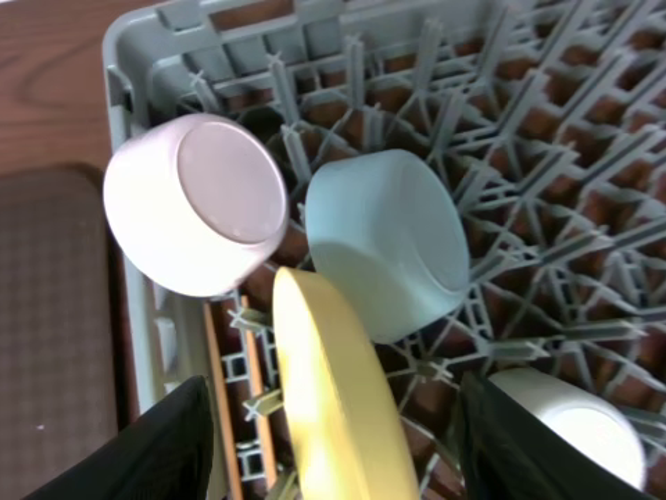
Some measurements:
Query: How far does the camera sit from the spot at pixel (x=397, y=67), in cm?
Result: The z-distance from the camera to the spot at pixel (x=397, y=67) is 37.5 centimeters.
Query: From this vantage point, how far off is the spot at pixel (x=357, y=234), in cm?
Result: Along the camera's viewing axis, the spot at pixel (x=357, y=234) is 24.2 centimeters out.
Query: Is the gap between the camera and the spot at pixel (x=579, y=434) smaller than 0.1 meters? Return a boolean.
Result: False
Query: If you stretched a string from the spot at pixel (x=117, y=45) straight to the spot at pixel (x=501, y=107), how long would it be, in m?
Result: The spot at pixel (x=117, y=45) and the spot at pixel (x=501, y=107) sit about 0.284 meters from each other.
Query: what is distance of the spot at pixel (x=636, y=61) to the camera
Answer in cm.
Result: The estimated depth of the spot at pixel (x=636, y=61) from the camera is 35.1 centimeters.
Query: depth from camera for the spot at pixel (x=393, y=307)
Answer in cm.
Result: Looking through the camera, the spot at pixel (x=393, y=307) is about 24.9 centimeters away.
